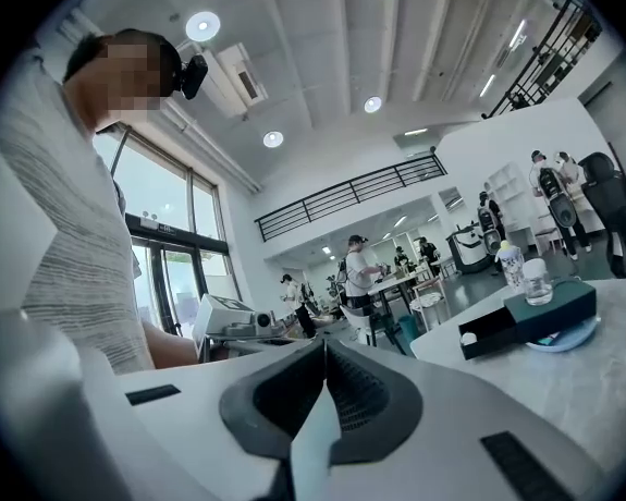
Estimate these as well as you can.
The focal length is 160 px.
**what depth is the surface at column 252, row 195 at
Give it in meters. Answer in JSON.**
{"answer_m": 5.090}

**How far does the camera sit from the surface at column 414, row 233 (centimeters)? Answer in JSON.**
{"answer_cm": 467.3}

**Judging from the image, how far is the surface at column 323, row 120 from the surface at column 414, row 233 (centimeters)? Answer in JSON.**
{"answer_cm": 462.7}

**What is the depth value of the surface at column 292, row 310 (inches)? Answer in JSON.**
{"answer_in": 141.2}

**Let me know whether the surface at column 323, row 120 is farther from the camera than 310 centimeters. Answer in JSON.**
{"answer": true}

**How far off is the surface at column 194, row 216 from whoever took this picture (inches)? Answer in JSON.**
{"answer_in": 116.3}

